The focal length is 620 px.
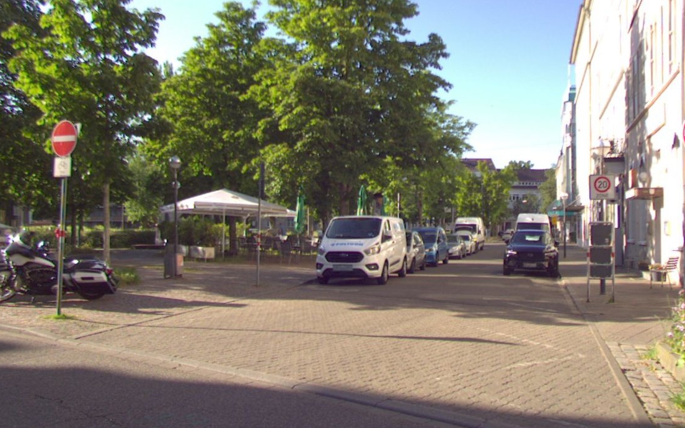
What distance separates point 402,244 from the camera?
20.0m

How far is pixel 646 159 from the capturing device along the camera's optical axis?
21.8m

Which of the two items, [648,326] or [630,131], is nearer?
[648,326]

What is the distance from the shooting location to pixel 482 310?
11.0 metres

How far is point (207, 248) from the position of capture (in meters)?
25.3

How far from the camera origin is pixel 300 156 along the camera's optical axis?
953 inches

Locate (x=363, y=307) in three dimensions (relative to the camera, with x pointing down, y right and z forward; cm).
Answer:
(171, 42, 1164)

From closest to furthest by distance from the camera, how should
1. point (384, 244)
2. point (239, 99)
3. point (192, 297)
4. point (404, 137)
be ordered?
1. point (192, 297)
2. point (384, 244)
3. point (404, 137)
4. point (239, 99)

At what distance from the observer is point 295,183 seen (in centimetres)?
2609

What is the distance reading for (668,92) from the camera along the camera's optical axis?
55.7ft

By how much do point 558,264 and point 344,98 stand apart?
34.2ft

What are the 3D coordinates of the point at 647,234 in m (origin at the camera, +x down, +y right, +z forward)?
(0.72, 11.09, 21.77)

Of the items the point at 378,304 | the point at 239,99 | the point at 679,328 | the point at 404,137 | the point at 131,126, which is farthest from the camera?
the point at 239,99

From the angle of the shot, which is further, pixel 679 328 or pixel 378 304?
pixel 378 304

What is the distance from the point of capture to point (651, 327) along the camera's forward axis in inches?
347

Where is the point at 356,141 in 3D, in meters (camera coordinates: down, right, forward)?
(-2.80, 0.60, 24.58)

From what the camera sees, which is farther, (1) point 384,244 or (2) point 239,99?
(2) point 239,99

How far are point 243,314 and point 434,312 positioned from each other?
10.8ft

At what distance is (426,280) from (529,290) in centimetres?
354

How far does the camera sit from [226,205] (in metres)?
25.2

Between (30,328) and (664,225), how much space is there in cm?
1781

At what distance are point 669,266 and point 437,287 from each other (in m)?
7.40

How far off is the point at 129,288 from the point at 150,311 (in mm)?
3147
